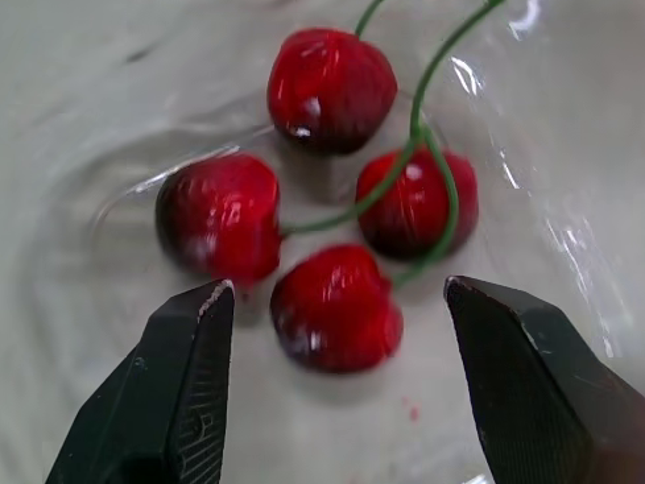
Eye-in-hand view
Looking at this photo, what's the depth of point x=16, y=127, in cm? 13.0
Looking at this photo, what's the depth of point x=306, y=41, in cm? 12.5
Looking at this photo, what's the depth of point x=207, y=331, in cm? 8.2
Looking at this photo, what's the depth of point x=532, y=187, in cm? 15.0
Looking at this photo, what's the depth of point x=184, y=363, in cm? 6.9
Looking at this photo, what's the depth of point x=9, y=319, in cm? 12.4
